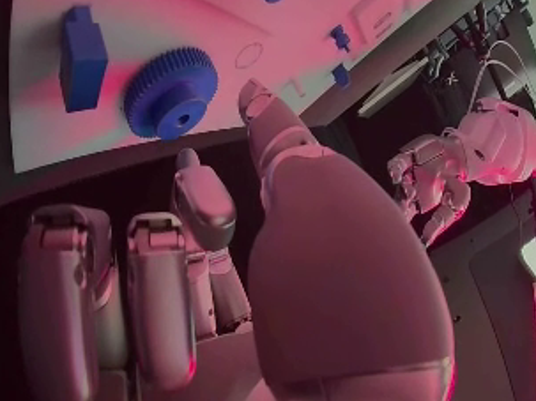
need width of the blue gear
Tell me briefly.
Probably around 6 cm.
